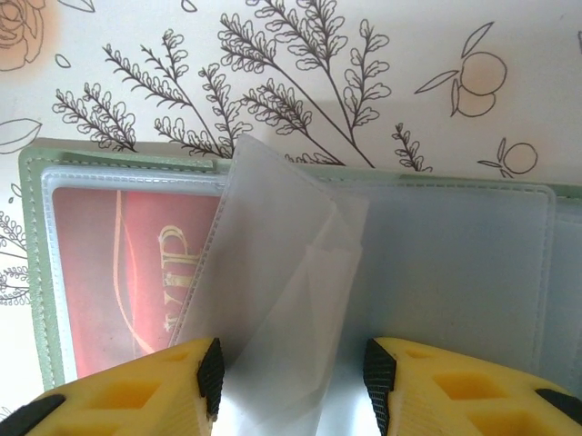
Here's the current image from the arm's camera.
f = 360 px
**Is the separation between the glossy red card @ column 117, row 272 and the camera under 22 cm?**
yes

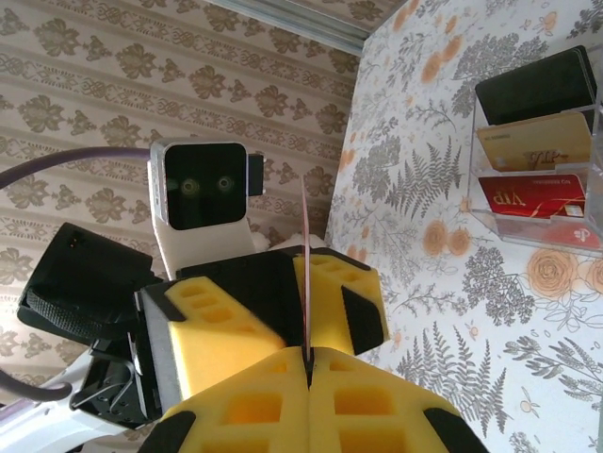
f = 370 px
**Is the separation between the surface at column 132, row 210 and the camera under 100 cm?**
yes

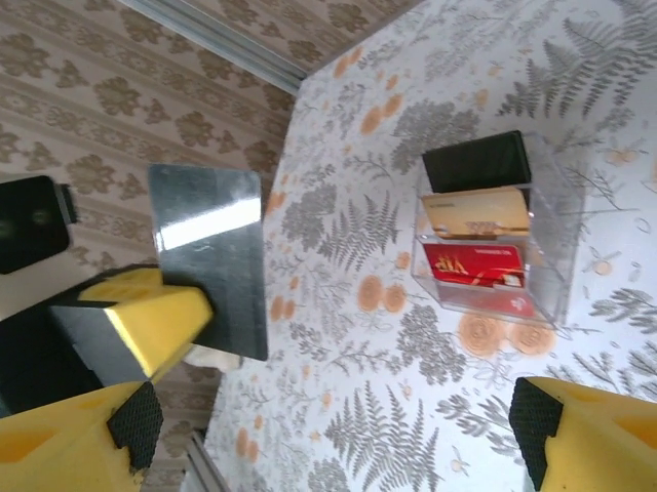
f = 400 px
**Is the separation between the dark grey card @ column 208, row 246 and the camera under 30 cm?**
yes

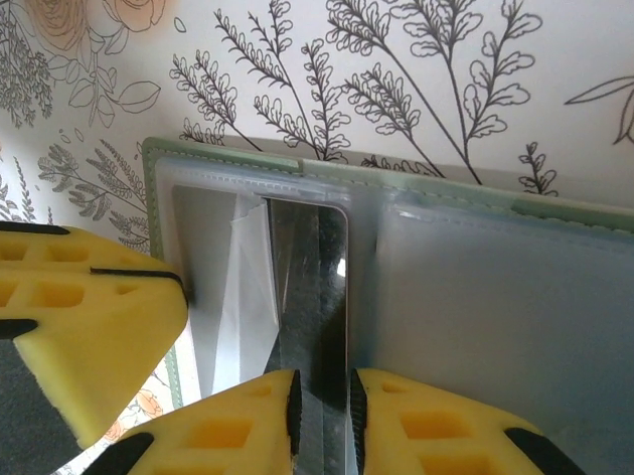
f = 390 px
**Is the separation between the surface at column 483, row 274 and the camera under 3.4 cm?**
no

